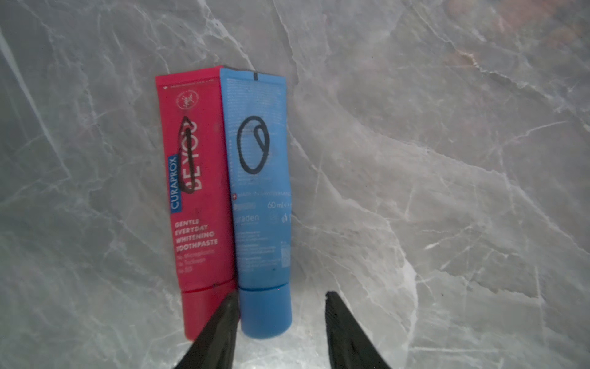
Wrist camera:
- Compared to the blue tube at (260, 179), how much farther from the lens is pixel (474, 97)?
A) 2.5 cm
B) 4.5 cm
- B) 4.5 cm
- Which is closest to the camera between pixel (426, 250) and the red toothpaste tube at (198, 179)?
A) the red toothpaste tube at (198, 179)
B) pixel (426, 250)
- A) the red toothpaste tube at (198, 179)
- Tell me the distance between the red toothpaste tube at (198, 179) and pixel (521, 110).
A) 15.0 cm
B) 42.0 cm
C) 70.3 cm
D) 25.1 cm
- D) 25.1 cm
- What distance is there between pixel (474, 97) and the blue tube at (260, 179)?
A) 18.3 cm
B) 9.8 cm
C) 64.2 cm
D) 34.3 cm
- A) 18.3 cm
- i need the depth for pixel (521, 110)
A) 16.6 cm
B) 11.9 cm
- A) 16.6 cm
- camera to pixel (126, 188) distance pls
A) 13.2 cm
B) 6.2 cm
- A) 13.2 cm
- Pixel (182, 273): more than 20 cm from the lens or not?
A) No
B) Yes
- A) No
